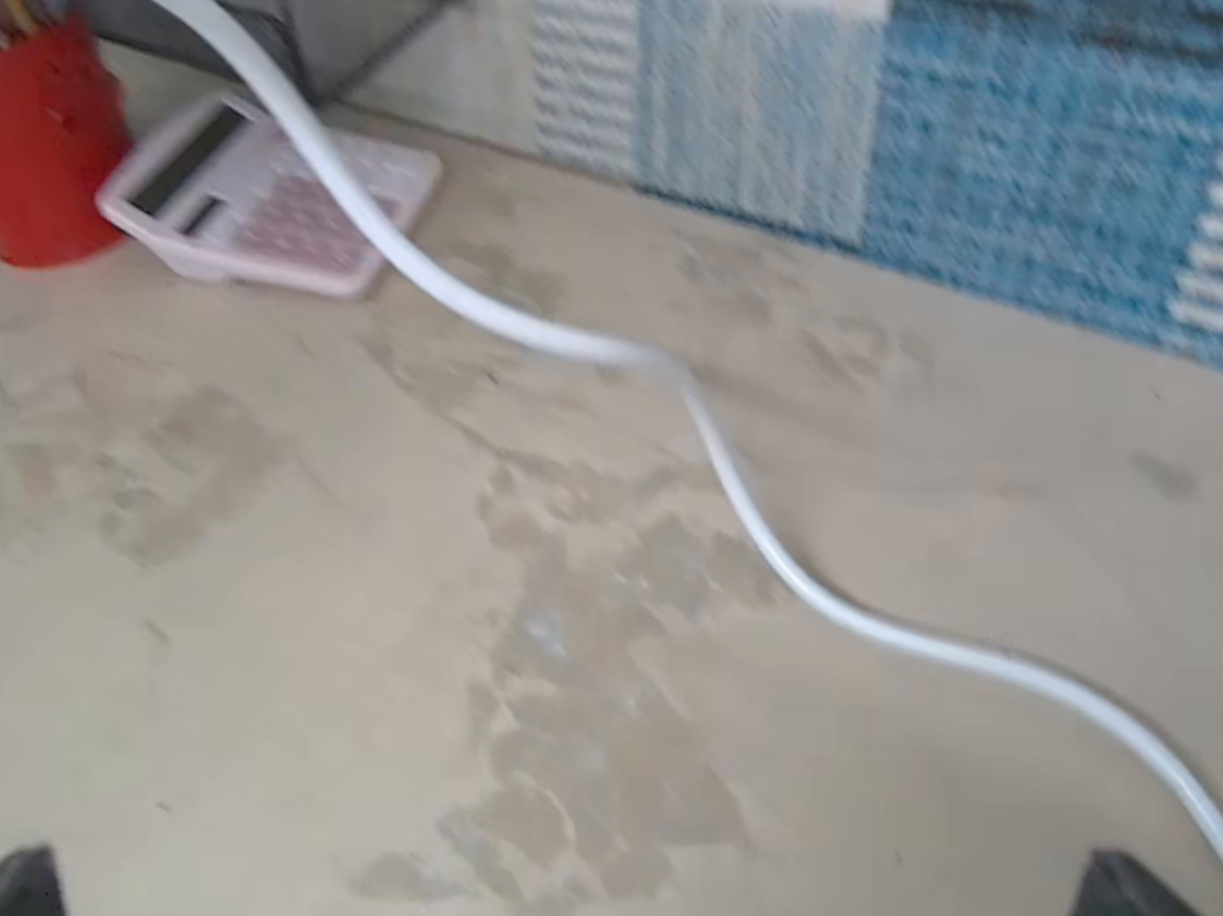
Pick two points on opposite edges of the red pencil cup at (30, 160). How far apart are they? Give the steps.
Actual size ~ 11.0 cm
Edge pixels: (2, 46), (56, 264)
Size in the image = sqrt((56 - 2)**2 + (264 - 46)**2) = 225 px
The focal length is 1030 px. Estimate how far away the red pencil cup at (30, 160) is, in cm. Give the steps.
Distance = focal length * actual size / size in the image = 1030 * 11.0 / 225 = 50.4 cm
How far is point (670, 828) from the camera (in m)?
0.31
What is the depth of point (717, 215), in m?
0.57
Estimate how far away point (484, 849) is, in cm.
31.2
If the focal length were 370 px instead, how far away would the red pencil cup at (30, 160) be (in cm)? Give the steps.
Distance = focal length * actual size / size in the image = 370 * 11.0 / 225 = 18.1 cm
